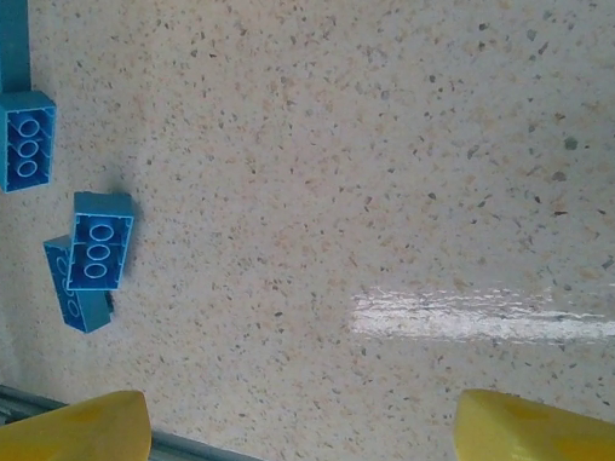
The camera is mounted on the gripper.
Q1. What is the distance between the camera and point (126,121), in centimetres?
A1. 26 cm from the camera.

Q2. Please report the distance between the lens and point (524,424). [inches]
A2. About 3 in from the camera.

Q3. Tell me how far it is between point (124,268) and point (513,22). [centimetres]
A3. About 26 cm apart.

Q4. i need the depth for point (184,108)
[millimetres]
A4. Depth: 231 mm.

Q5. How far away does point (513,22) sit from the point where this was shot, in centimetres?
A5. Approximately 14 cm.

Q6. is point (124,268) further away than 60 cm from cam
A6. No.

